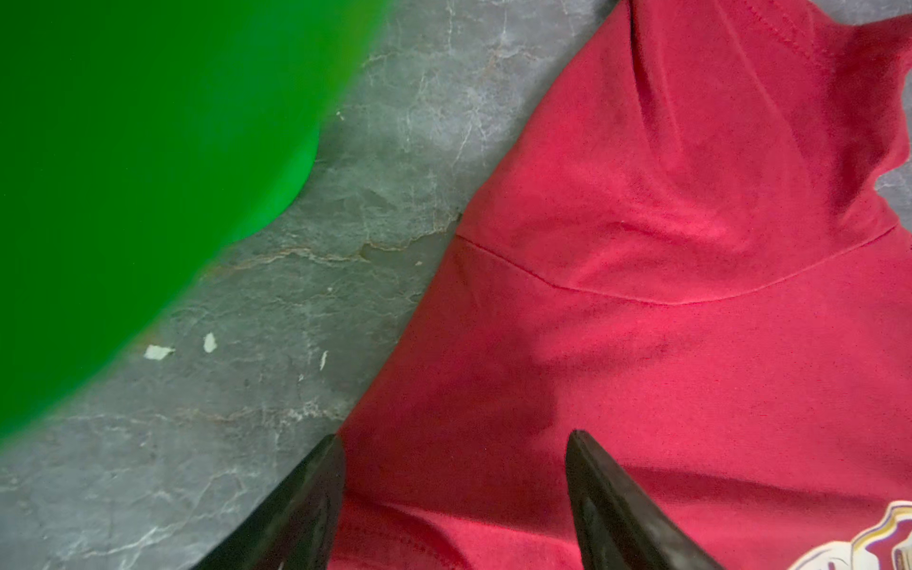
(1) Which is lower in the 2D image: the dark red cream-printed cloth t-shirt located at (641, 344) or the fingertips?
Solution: the fingertips
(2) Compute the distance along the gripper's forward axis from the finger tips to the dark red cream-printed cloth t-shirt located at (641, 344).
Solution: 27 mm
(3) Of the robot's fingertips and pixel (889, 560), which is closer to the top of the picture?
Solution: the robot's fingertips
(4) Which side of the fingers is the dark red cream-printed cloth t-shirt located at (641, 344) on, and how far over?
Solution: 66 mm right
